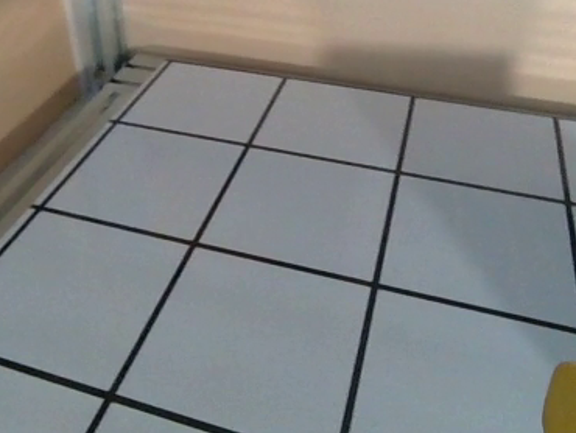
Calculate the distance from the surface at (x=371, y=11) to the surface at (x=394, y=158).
Approx. 5.4 in
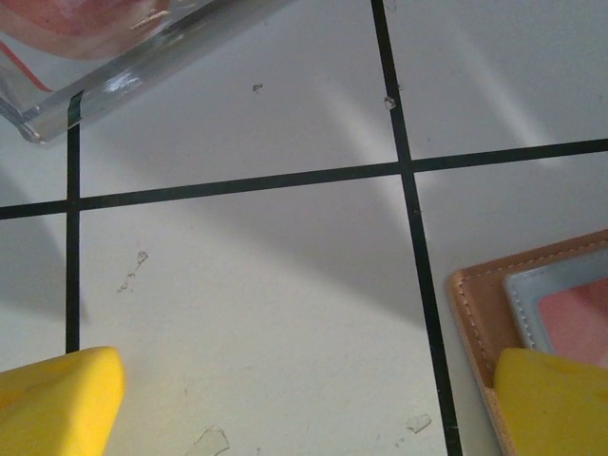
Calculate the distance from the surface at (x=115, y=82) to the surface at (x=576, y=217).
Approx. 5.6 in
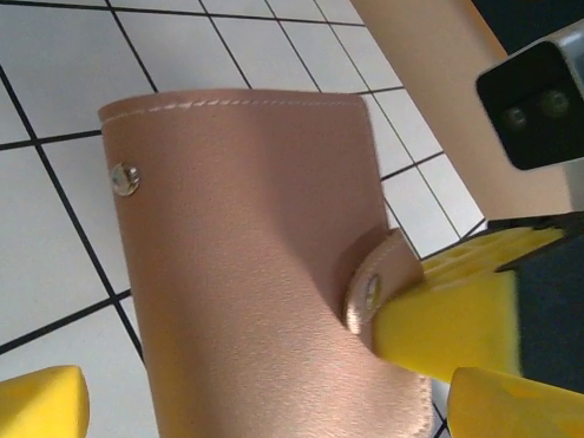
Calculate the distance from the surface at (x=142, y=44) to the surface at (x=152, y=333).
Approx. 11.7 in
